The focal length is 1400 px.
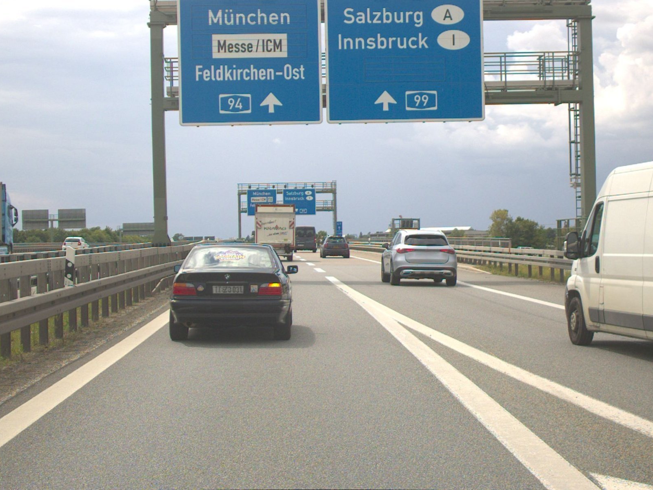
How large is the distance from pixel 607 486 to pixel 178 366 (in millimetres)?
7971

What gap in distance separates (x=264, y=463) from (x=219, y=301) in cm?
874

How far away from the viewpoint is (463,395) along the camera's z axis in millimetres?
13000

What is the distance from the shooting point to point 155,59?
4638 cm

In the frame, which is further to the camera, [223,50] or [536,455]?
[223,50]

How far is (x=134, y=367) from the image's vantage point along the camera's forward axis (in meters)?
15.6

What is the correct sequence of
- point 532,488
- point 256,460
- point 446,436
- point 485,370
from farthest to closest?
point 485,370
point 446,436
point 256,460
point 532,488

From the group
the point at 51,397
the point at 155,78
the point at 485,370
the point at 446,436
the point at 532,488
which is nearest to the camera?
the point at 532,488

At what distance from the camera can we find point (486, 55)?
46902mm

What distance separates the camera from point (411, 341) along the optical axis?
19.2 metres

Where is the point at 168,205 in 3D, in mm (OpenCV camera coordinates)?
(-5301, -1315, 46858)

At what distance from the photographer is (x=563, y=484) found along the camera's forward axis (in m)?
8.43

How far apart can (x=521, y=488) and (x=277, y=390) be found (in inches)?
209

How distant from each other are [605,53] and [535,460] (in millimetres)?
39784

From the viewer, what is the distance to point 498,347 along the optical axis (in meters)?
18.5

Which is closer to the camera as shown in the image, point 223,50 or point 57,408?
point 57,408

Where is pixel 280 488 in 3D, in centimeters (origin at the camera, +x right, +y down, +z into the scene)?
(-28, 144, 833)

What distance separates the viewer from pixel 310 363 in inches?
636

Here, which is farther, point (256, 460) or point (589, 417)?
point (589, 417)

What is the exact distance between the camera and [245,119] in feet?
153

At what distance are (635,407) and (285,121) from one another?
35.1 metres

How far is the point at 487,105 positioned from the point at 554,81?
98.7 inches

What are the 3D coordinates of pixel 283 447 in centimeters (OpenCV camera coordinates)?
(-30, 142, 989)
